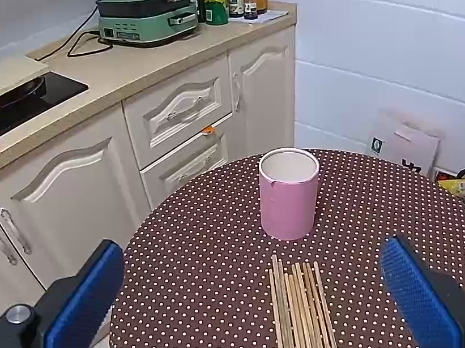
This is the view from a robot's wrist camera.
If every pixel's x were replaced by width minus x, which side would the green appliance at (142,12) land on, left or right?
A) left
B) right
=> B
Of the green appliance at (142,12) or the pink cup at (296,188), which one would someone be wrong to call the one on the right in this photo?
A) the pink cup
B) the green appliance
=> B
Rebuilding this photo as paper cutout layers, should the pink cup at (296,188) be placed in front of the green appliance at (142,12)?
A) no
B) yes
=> B
